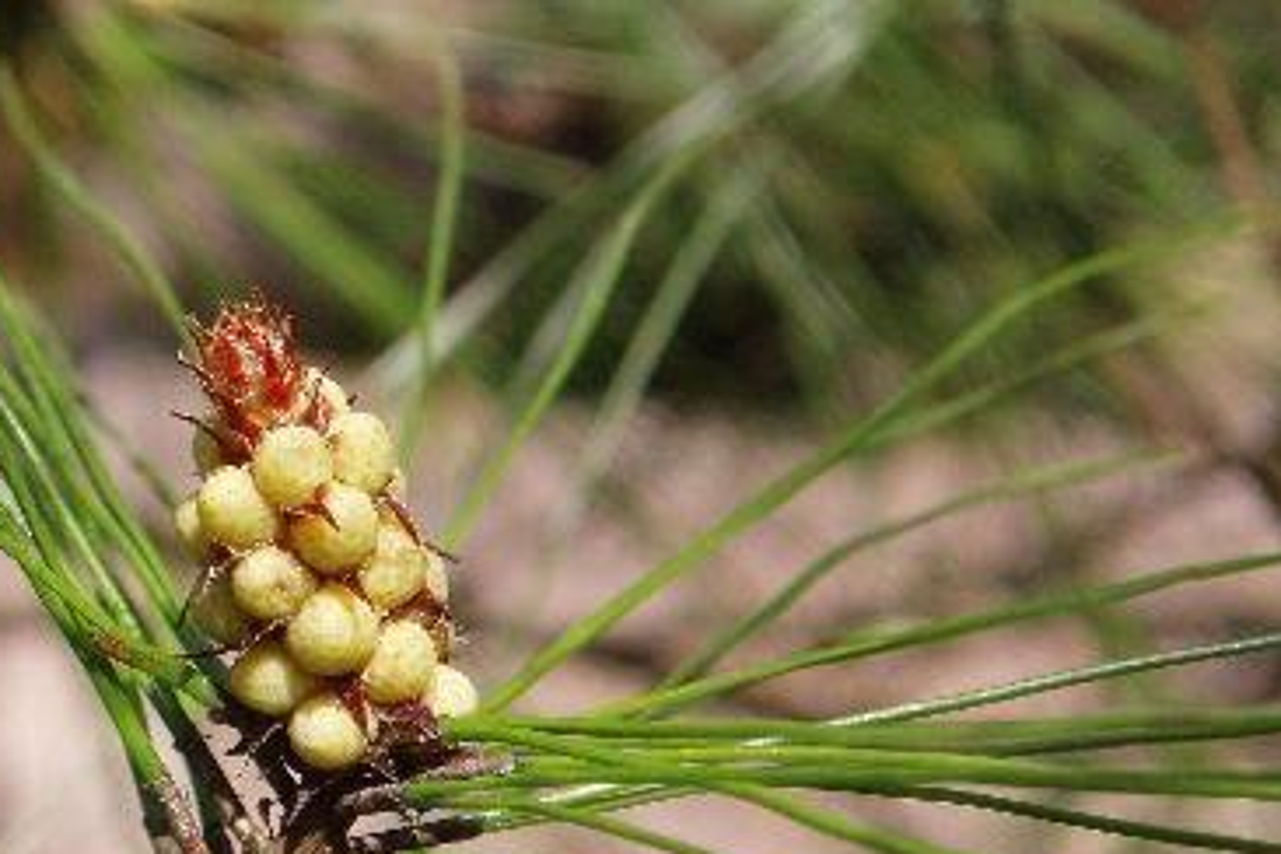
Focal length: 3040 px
> Could you tell me the width of the young pine cone?
1.7 cm.
> What is the longest dimension of the young pine cone?
3.6 cm.
> Tell me the distance from the viewpoint to the young pine cone.
22.7 cm.
